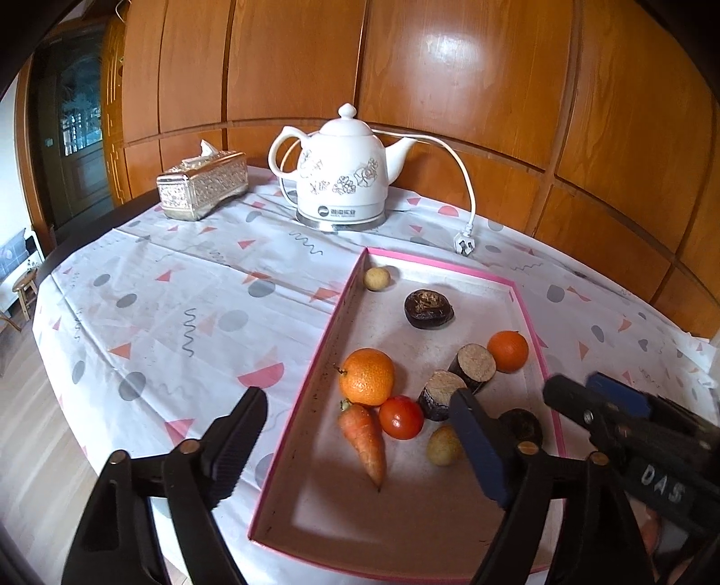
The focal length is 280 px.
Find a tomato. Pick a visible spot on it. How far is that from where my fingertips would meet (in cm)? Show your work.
Where the fingertips would meet: pixel (356, 385), depth ≈ 13.1 cm
Tomato: pixel (401, 417), depth ≈ 16.3 cm
Forward = object depth - fingertip depth = 16.3 - 13.1 = 3.2 cm
Right of the fingertips ≈ 2.8 cm
Down from the fingertips ≈ 3.0 cm
Total distance = sqrt(forward^2 + right^2 + down^2) = sqrt(3.2^2 + 2.8^2 + 3.0^2) = 5.2 cm
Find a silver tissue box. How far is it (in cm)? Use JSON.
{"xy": [203, 185], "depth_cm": 40.6}
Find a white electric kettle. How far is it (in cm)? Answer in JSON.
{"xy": [344, 178], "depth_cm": 35.5}
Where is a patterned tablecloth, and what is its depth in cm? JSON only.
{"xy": [180, 306], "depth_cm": 25.7}
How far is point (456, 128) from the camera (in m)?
0.39
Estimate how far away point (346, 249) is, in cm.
34.9
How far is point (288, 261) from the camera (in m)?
0.33
